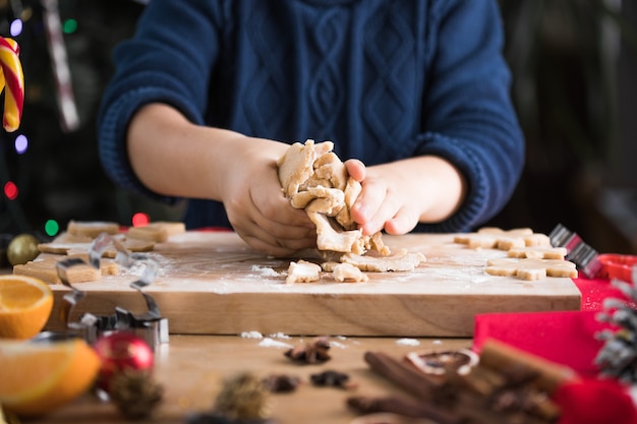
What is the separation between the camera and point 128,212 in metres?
2.66

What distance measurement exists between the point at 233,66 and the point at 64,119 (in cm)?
43

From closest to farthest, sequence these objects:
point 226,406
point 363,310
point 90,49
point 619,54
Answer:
point 226,406 < point 363,310 < point 90,49 < point 619,54

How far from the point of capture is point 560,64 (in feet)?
10.3

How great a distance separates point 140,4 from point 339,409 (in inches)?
90.9

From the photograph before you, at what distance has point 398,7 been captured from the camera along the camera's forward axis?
1648mm

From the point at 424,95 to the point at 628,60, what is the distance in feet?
5.67

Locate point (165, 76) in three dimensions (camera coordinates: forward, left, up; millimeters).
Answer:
(1494, 285, 252)

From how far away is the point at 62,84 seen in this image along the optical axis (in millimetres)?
1846

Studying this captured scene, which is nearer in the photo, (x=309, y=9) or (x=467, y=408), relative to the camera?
(x=467, y=408)

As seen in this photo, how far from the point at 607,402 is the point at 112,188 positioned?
7.59ft

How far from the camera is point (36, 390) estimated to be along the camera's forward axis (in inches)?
24.7

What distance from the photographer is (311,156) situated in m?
1.03

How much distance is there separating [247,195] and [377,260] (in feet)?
0.65

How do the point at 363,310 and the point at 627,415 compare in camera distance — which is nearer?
the point at 627,415

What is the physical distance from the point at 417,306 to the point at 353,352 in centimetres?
11

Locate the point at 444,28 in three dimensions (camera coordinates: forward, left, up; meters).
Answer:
(1.66, -0.26, 0.38)

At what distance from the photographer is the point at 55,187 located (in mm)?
2631

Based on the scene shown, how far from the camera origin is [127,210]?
8.73 feet

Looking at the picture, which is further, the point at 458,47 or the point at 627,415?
the point at 458,47

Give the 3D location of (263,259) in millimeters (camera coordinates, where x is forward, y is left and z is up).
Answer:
(1141, 79, -68)

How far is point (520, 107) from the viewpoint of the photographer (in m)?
2.67

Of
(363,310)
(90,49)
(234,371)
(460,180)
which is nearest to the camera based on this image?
(234,371)
